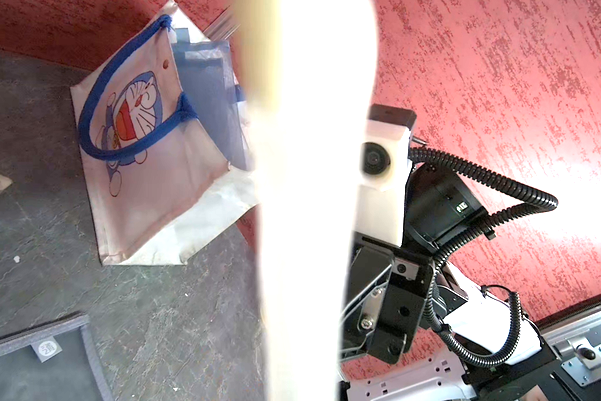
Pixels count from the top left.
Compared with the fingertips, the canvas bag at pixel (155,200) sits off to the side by 20.5 cm to the left.
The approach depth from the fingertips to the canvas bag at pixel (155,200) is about 29.2 cm.
